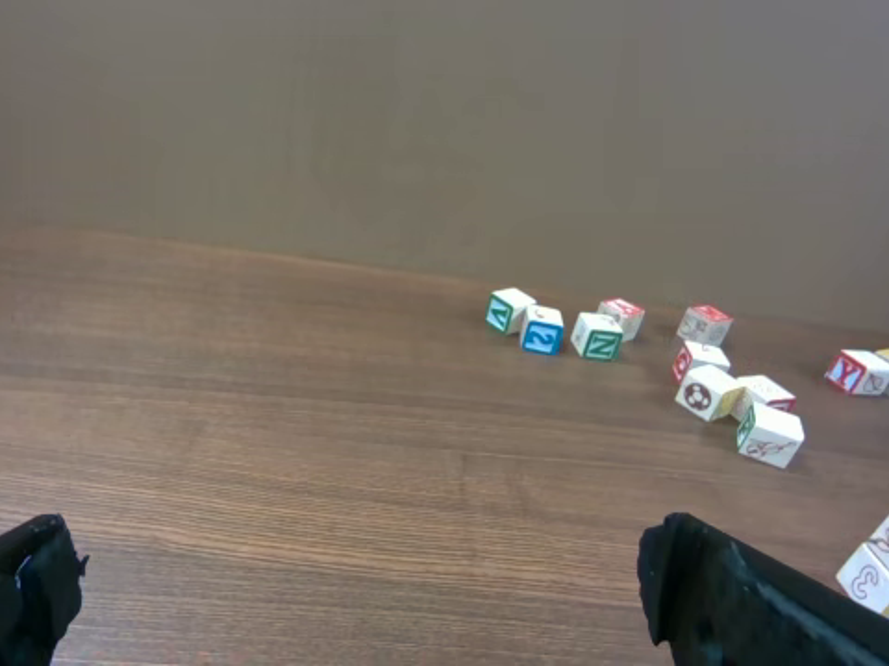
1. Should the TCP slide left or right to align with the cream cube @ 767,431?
right
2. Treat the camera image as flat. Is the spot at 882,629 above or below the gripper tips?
below
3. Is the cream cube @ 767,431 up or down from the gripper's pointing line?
down
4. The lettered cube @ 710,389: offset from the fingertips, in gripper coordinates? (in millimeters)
258 mm to the right, 164 mm down and 318 mm forward
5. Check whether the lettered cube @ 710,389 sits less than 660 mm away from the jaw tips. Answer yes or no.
yes
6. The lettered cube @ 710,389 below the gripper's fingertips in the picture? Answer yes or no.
no
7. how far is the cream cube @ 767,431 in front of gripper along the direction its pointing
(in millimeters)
270 mm
